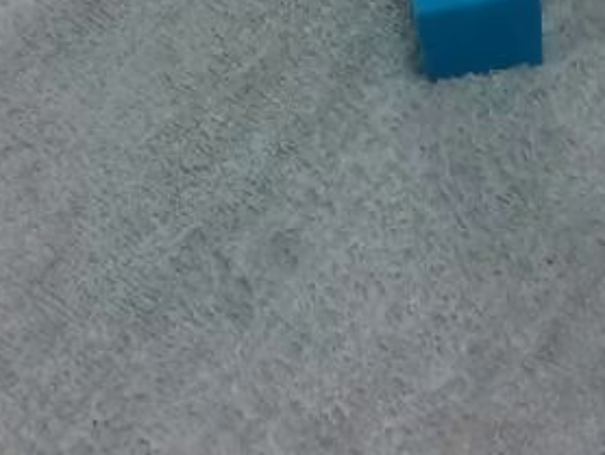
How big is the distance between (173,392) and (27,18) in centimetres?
14.0

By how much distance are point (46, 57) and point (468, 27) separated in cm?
14.1

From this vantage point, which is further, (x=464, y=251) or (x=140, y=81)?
(x=140, y=81)

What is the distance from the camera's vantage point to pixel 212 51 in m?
0.426

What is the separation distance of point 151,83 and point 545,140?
127mm

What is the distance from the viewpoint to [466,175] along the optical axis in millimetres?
390

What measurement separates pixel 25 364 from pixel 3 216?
0.160ft

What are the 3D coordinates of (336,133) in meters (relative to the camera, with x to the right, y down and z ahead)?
(0.010, -0.028, 0.405)

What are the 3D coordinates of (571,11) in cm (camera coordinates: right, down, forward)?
(8.3, -6.7, 40.2)

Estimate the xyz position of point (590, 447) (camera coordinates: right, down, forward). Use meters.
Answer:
(0.077, 0.059, 0.353)

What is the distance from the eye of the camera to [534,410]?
36.0cm

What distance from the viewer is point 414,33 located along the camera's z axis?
0.412 m

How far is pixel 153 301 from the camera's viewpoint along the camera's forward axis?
39.8 centimetres

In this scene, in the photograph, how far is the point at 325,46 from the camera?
1.370 ft

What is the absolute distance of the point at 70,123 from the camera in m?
0.428

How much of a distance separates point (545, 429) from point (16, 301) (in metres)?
0.161

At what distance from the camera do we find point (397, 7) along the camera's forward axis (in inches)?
16.43

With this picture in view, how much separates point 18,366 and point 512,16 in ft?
0.576

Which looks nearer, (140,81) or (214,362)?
(214,362)

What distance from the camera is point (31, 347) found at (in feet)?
1.318
